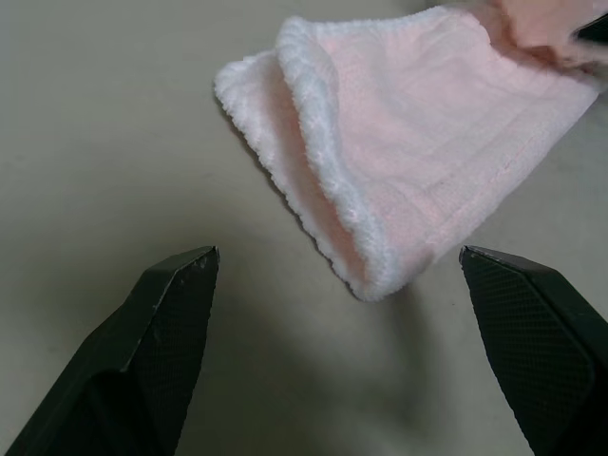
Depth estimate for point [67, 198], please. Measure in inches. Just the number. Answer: 4.1
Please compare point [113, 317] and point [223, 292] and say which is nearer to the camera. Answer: point [113, 317]
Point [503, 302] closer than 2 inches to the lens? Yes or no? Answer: no
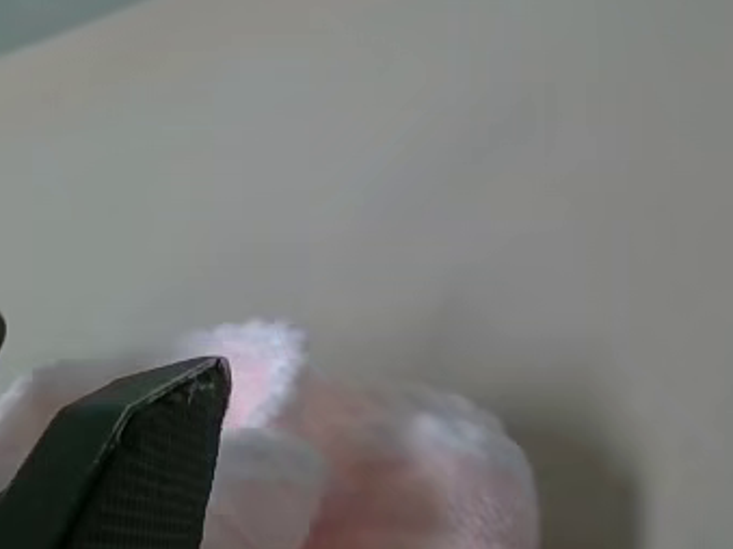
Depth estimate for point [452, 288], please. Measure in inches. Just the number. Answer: 10.1
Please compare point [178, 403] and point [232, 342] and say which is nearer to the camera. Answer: point [178, 403]
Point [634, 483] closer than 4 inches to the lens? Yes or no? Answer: no
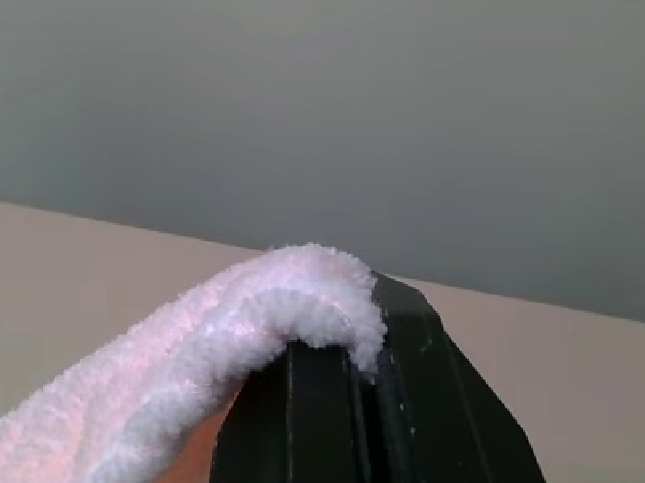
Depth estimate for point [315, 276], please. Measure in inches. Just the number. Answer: 3.0
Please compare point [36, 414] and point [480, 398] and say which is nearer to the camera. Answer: point [480, 398]
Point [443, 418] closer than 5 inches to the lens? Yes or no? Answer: yes
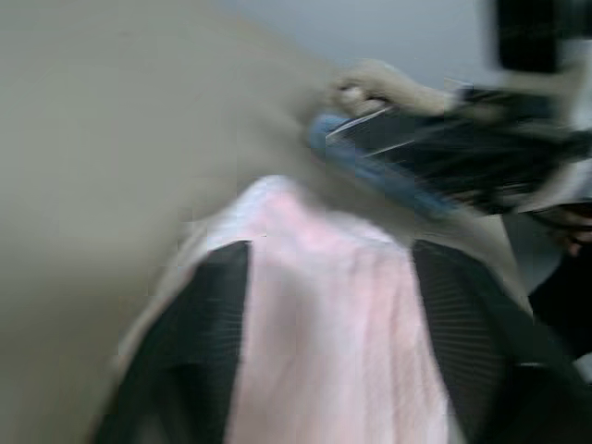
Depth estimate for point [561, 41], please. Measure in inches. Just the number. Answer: 6.0
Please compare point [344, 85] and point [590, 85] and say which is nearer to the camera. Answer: point [590, 85]
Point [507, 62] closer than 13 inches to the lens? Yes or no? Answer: yes
